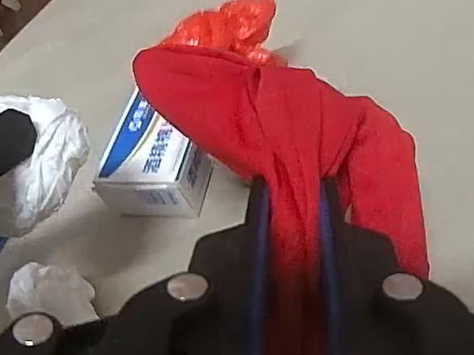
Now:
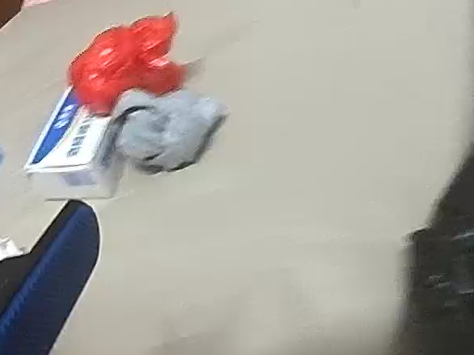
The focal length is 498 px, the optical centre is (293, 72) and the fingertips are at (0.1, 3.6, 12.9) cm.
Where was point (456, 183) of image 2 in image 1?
out of view
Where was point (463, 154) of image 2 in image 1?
out of view
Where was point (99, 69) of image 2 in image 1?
[185, 63]
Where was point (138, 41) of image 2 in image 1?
[231, 29]
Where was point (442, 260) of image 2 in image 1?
out of view
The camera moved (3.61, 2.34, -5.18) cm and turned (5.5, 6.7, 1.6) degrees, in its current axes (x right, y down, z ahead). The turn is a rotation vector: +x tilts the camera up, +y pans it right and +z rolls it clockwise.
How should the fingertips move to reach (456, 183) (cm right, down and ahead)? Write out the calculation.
Match in image 1: out of view, so can't triangulate
Depth ≈ 21.1 cm
Right of the camera ≈ 7.3 cm
Down from the camera ≈ 5.0 cm
Offset = (right, down, depth) - fingertips = (7.3, 5.0, 21.1) - (0.1, 3.6, 12.9) = (7.2, 1.4, 8.2) cm
Between the fingers? no
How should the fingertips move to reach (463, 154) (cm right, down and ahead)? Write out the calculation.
Match in image 1: out of view, so can't triangulate
Depth ≈ 26.2 cm
Right of the camera ≈ 9.4 cm
Down from the camera ≈ 4.6 cm
Offset = (right, down, depth) - fingertips = (9.4, 4.6, 26.2) - (0.1, 3.6, 12.9) = (9.3, 1.0, 13.3) cm
Between the fingers? no
